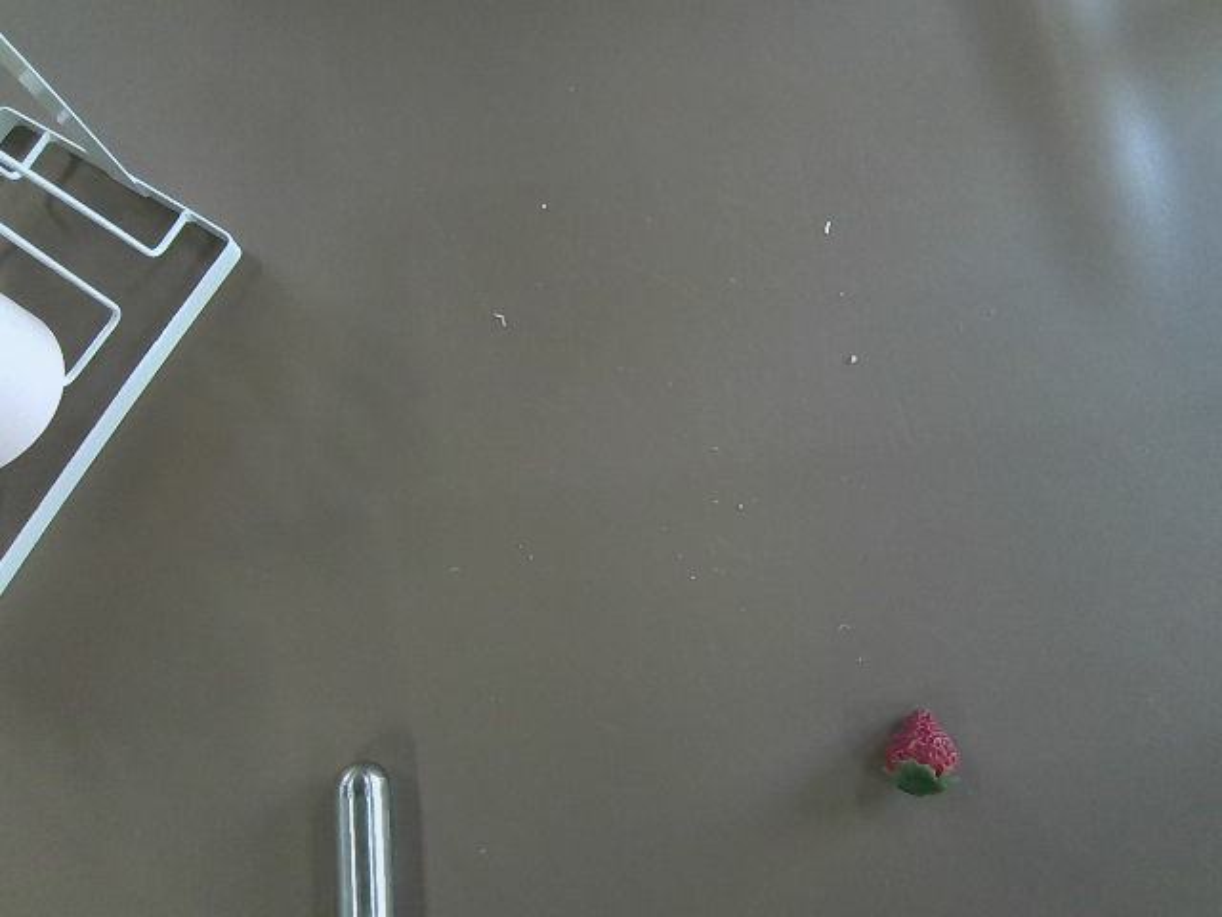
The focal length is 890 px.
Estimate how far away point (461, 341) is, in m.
0.431
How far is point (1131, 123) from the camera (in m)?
0.488
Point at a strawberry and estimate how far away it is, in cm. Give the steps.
Pixel: (923, 755)
Opposite edges: (897, 782), (945, 733)
Size in the image = √((945 − 897)² + (782 − 733)²) = 69 px
Physical size ≈ 3.1 cm
Depth = focal length × physical size / size in the image = 890 × 3.1 / 69 = 40.0 cm
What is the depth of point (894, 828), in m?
0.409
